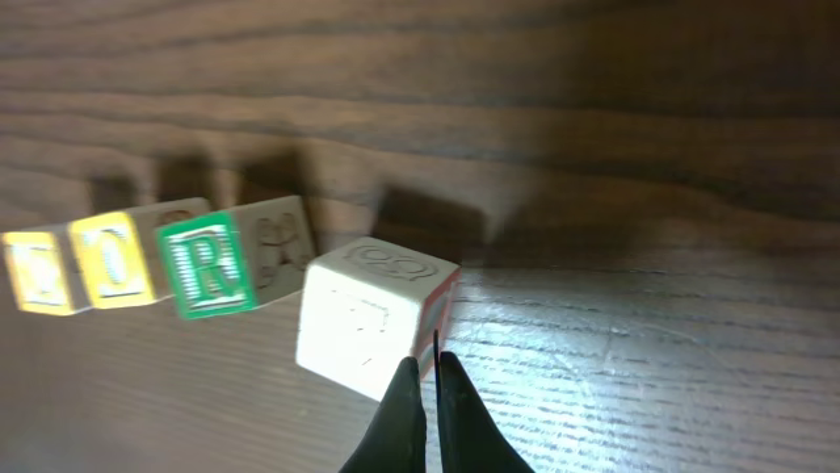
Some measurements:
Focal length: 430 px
How about the cube @ (240, 250), does it exceed 1.1 cm across? Answer yes or no.
yes
Longest visible extent of the cube @ (240, 250) in centimeters? Leave out the unit.
4.1
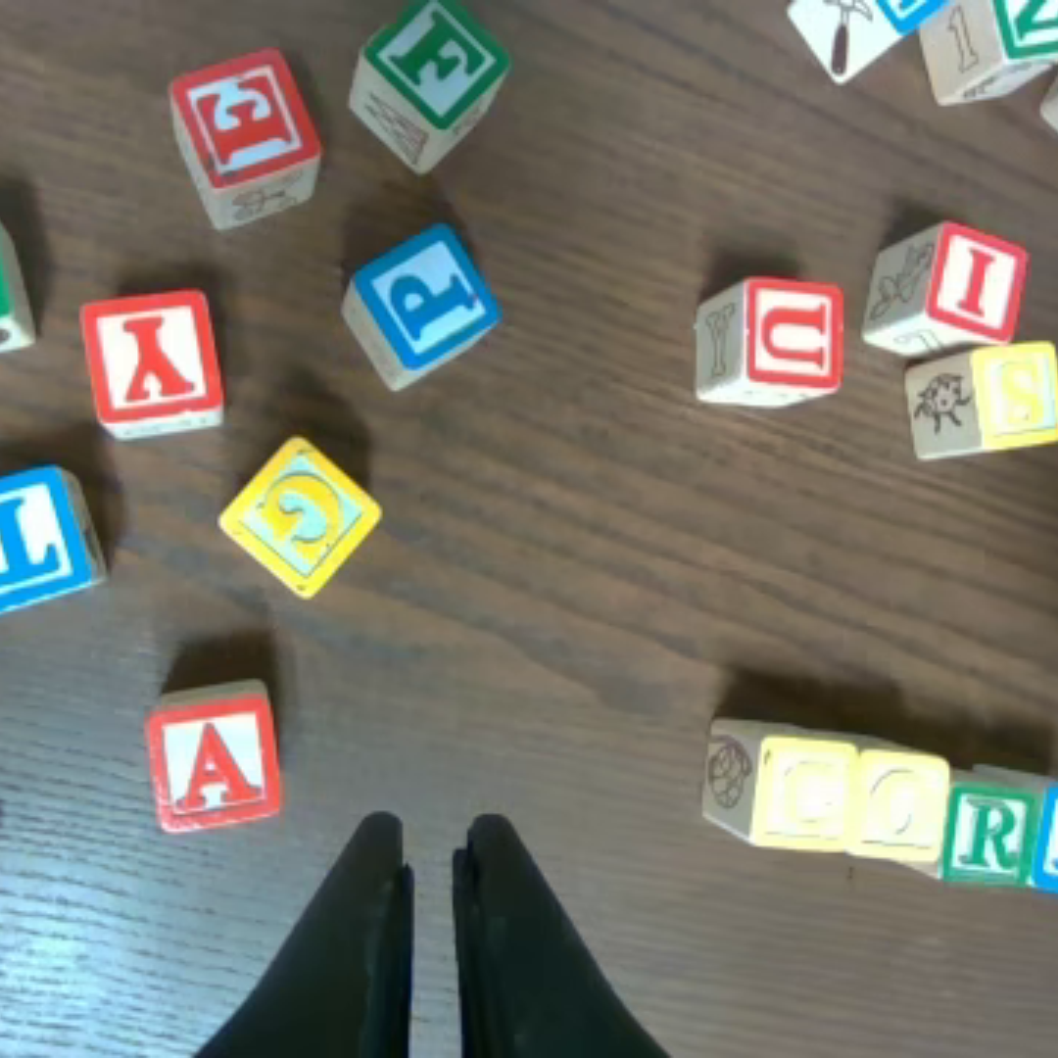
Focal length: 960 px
How about the yellow cube @ (298, 518), does it exceed 1.4 cm across? Answer yes or no.
yes
